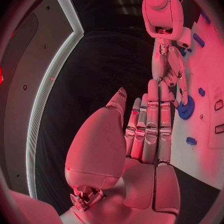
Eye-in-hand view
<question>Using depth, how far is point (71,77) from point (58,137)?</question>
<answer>636 millimeters.</answer>
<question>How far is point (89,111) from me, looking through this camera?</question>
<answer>666 millimeters.</answer>
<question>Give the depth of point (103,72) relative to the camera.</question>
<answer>718 millimeters.</answer>
